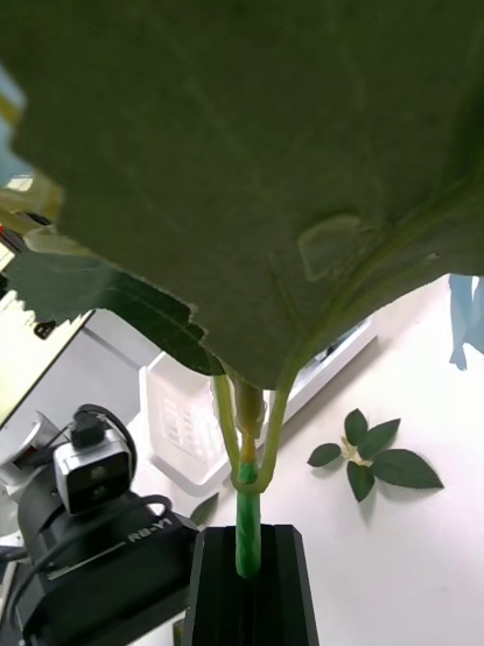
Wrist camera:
<question>What's the additional depth of the spot at <296, 482> compared with the spot at <359, 604>?</question>
<answer>5.9 in.</answer>
<question>Is it the spot at <64, 451> or the spot at <335, 514> that's farther from the camera?</question>
<answer>The spot at <335, 514>.</answer>
<question>Does the spot at <344, 578> appear closer to the camera than the spot at <14, 366> in this picture?</question>
<answer>Yes.</answer>
<question>depth of the spot at <372, 545></question>
<answer>17.5 in.</answer>
<question>Any idea how far the spot at <335, 514> is from the spot at <344, 578>?</question>
<answer>2.6 in.</answer>
<question>Report the point-to-point distance between the spot at <64, 451> and the spot at <14, 366>.</question>
<answer>68.6 in.</answer>
